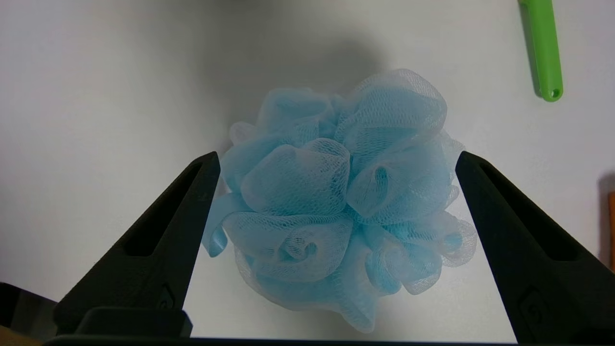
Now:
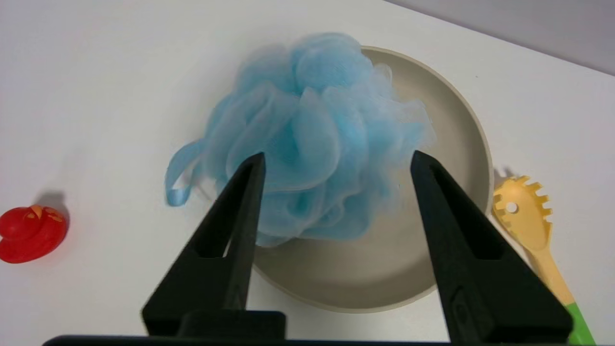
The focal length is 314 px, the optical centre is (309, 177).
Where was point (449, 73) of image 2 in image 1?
out of view
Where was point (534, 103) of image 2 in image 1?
out of view
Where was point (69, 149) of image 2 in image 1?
out of view
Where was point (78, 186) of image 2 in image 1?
out of view
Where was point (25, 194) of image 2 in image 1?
out of view
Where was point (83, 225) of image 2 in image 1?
out of view
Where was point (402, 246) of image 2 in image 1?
out of view
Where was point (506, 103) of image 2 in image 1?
out of view
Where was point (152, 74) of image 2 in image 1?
out of view
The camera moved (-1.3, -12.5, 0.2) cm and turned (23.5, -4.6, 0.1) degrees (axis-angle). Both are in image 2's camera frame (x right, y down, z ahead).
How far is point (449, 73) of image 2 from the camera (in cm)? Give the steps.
Same point in image 1: out of view, so can't triangulate
Depth ≈ 31.6 cm
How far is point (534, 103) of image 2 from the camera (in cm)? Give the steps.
Same point in image 1: out of view, so can't triangulate
Depth ≈ 30.2 cm
